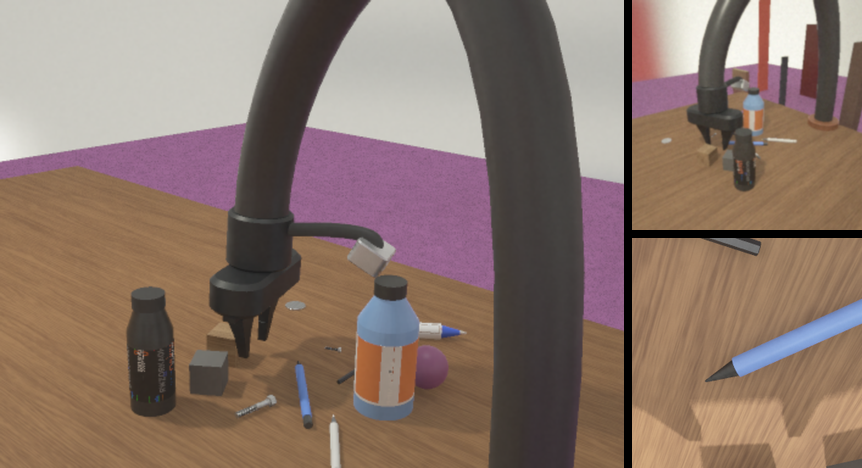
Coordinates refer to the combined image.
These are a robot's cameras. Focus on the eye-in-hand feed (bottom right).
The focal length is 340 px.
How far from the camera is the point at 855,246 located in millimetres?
124

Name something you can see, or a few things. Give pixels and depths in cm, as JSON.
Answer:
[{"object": "pen", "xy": [851, 316], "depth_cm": 12.7}]

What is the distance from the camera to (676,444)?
0.161 m

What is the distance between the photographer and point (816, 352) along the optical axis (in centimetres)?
14.2

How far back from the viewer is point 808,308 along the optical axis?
5.26 inches

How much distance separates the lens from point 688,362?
5.60 inches
